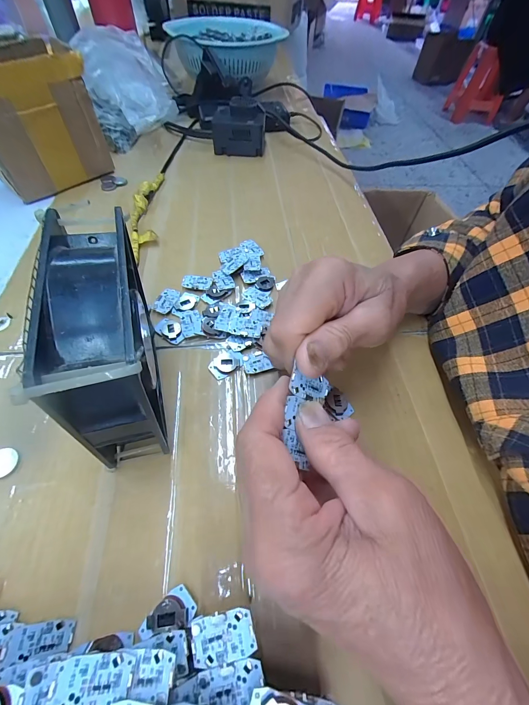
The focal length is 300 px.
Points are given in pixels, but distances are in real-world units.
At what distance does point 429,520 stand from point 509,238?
21.5 centimetres

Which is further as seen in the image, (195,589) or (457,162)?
(457,162)

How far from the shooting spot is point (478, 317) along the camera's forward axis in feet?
0.765

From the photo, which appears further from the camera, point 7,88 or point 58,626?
point 7,88

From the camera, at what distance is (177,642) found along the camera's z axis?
14.6 cm

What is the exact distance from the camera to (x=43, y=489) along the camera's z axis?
0.197m

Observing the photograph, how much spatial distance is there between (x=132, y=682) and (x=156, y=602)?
4.2 centimetres

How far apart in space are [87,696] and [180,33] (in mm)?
783

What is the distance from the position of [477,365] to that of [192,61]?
0.688 metres

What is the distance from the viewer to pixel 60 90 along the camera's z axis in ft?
1.033

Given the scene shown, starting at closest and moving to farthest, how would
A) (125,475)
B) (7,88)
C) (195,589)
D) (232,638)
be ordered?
(232,638)
(195,589)
(125,475)
(7,88)

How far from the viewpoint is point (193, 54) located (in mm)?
517

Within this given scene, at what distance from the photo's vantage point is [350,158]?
1.937 m

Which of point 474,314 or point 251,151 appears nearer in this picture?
point 474,314

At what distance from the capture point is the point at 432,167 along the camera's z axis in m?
1.970

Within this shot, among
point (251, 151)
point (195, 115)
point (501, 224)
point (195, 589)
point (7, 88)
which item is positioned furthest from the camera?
point (195, 115)

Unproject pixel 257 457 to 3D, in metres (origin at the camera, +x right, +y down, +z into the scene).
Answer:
(-0.003, 0.044, 0.126)

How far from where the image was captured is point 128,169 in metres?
0.431

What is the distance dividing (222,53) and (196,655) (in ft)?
2.451

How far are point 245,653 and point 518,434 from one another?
188 millimetres

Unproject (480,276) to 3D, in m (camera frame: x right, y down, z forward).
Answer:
(0.168, -0.060, 0.233)

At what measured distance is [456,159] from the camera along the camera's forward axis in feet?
6.569

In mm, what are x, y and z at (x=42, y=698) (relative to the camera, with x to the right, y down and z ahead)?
(-85, 133, 115)
